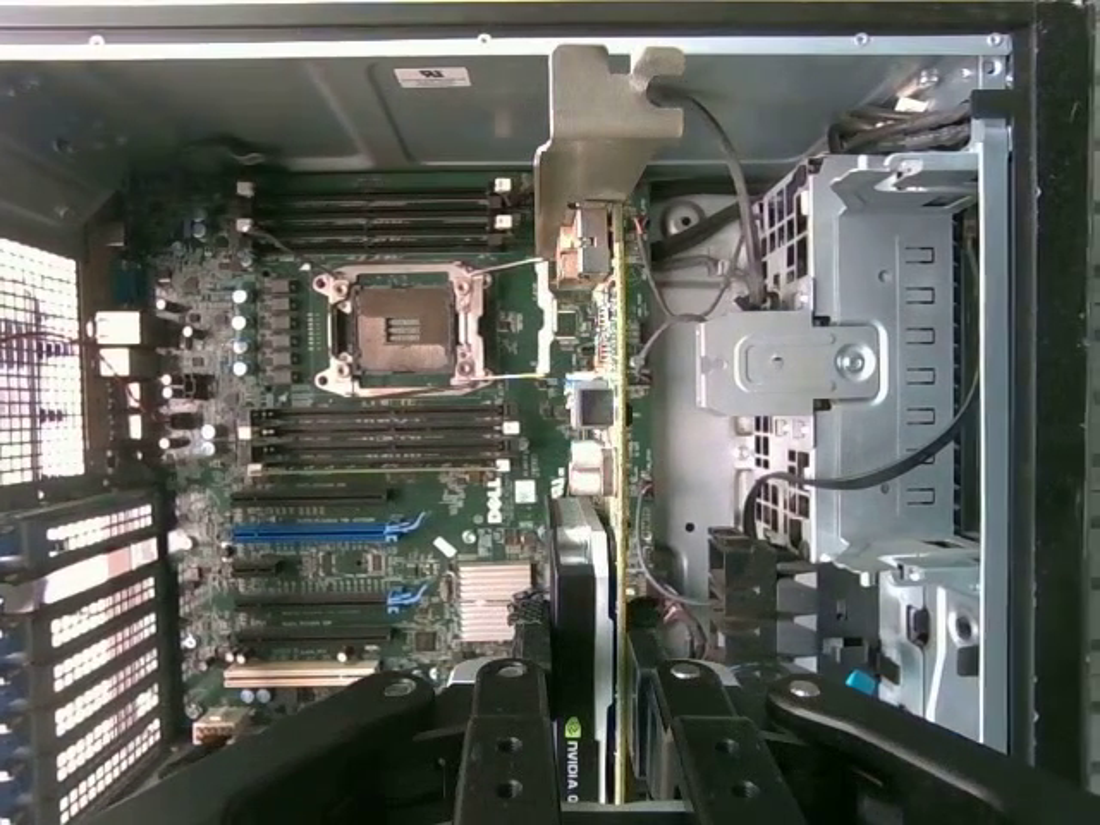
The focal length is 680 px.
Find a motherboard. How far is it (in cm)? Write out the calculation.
Position in the image: (387, 387)
Edge pixels: (155, 457), (648, 447)
Size in the image = √((648 - 155)² + (457 - 447)²) = 493 px
Physical size ≈ 28.7 cm
Depth = focal length × physical size / size in the image = 680 × 28.7 / 493 = 39.6 cm
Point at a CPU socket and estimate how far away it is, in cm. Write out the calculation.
Position in the image: (403, 318)
Edge pixels: (329, 331), (479, 328)
Size in the image = √((479 - 329)² + (331 - 328)²) = 150 px
Physical size ≈ 8.7 cm
Depth = focal length × physical size / size in the image = 680 × 8.7 / 150 = 39.4 cm
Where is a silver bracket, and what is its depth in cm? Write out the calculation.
Position in the image: (762, 361)
Edge pixels: (696, 363), (879, 363)
Size in the image = 879 - 696 = 183 px
Physical size ≈ 8.7 cm
Depth = focal length × physical size / size in the image = 680 × 8.7 / 183 = 32.3 cm
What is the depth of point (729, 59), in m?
0.259
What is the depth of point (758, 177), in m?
0.399
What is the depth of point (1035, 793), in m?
0.075
